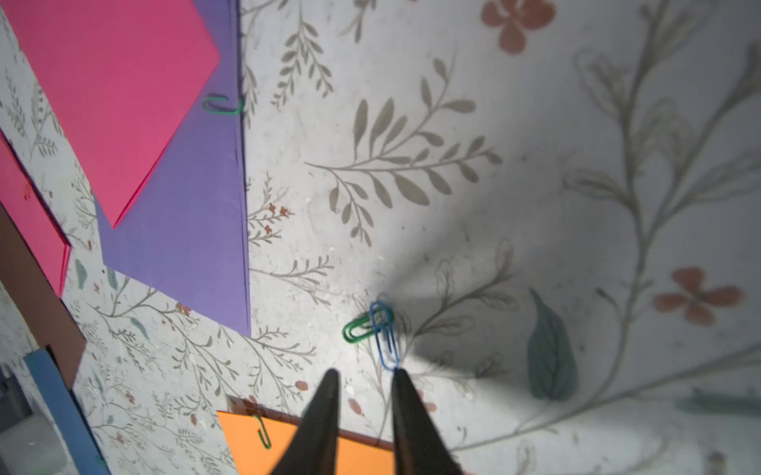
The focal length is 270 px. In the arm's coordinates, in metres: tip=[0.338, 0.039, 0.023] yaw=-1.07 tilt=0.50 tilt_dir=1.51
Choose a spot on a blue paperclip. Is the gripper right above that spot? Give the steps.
Blue paperclip: at (384, 327)
Spot straight below the gripper: (385, 359)
Error right in the picture ≈ 0.000 m
Error up in the picture ≈ 0.013 m
Picture right, in the arm's axes = (cos(yaw), sin(yaw)) = (cos(-1.07), sin(-1.07)) = (0.480, -0.877)
Picture up, in the arm's axes = (-sin(yaw), cos(yaw)) = (0.877, 0.480)
Move = error right · picture right + error up · picture up = 0.000 · (0.480, -0.877) + 0.013 · (0.877, 0.480) = (0.011, 0.006) m
New position = tip + move = (0.338, 0.039) + (0.011, 0.006) = (0.349, 0.045) m
Distance to move = √(0.011² + 0.006²) = 0.013 m
Lined up (within 0.02 m)? 0.013 < 0.02, so yes
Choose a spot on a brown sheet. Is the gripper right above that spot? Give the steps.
Brown sheet: at (54, 329)
Spot straight below the gripper: (385, 359)
Error right in the picture ≈ -0.390 m
Error up in the picture ≈ -0.088 m (measured in the arm's xy plane; from this camera angle, the point appears above the landing spot)
Picture right, in the arm's axes = (cos(yaw), sin(yaw)) = (cos(-1.07), sin(-1.07)) = (0.480, -0.877)
Picture up, in the arm's axes = (-sin(yaw), cos(yaw)) = (0.877, 0.480)
Move = error right · picture right + error up · picture up = -0.390 · (0.480, -0.877) + (-0.088) · (0.877, 0.480) = (-0.264, 0.300) m
New position = tip + move = (0.338, 0.039) + (-0.264, 0.300) = (0.074, 0.339) m
Distance to move = √((-0.264)² + 0.300²) = 0.400 m
Lined up (within 0.02 m)? 0.400 ≥ 0.02, so no
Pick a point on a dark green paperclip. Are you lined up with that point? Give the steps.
Dark green paperclip: at (262, 434)
Spot straight below the gripper: (385, 359)
Error right in the picture ≈ -0.077 m
Error up in the picture ≈ -0.073 m
Picture right, in the arm's axes = (cos(yaw), sin(yaw)) = (cos(-1.07), sin(-1.07)) = (0.480, -0.877)
Picture up, in the arm's axes = (-sin(yaw), cos(yaw)) = (0.877, 0.480)
Move = error right · picture right + error up · picture up = -0.077 · (0.480, -0.877) + (-0.073) · (0.877, 0.480) = (-0.101, 0.032) m
New position = tip + move = (0.338, 0.039) + (-0.101, 0.032) = (0.237, 0.071) m
Distance to move = √((-0.101)² + 0.032²) = 0.106 m
Lined up (within 0.02 m)? 0.106 ≥ 0.02, so no
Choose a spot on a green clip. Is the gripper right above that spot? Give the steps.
Green clip: at (210, 97)
Spot straight below the gripper: (385, 359)
Error right in the picture ≈ -0.083 m
Error up in the picture ≈ 0.100 m
Picture right, in the arm's axes = (cos(yaw), sin(yaw)) = (cos(-1.07), sin(-1.07)) = (0.480, -0.877)
Picture up, in the arm's axes = (-sin(yaw), cos(yaw)) = (0.877, 0.480)
Move = error right · picture right + error up · picture up = -0.083 · (0.480, -0.877) + 0.100 · (0.877, 0.480) = (0.048, 0.121) m
New position = tip + move = (0.338, 0.039) + (0.048, 0.121) = (0.386, 0.160) m
Distance to move = √(0.048² + 0.121²) = 0.130 m
Lined up (within 0.02 m)? 0.130 ≥ 0.02, so no
